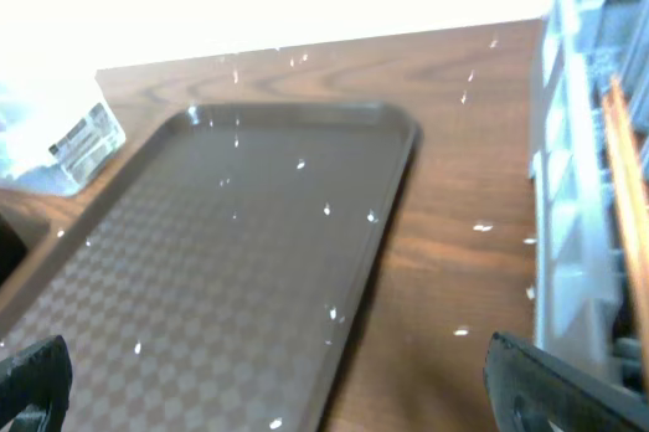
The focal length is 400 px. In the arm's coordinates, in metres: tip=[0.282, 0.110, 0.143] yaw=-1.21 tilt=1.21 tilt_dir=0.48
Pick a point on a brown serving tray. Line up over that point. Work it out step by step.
Brown serving tray: at (199, 273)
Spot straight below the gripper: below the image
Offset right in the image ≈ -0.117 m
Offset up in the image ≈ 0.155 m
Image right, in the arm's axes = (cos(yaw), sin(yaw)) = (cos(-1.21), sin(-1.21)) = (0.353, -0.936)
Image up, in the arm's axes = (-sin(yaw), cos(yaw)) = (0.936, 0.353)
Move = offset right × image right + offset up × image up = -0.117 × (0.353, -0.936) + 0.155 × (0.936, 0.353) = (0.104, 0.164) m
Target = tip + move = (0.282, 0.110) + (0.104, 0.164) = (0.386, 0.274) m
Length of the move = √(0.104² + 0.164²) = 0.194 m
Lined up before moving (within 0.02 m)? 0.194 ≥ 0.02, so no
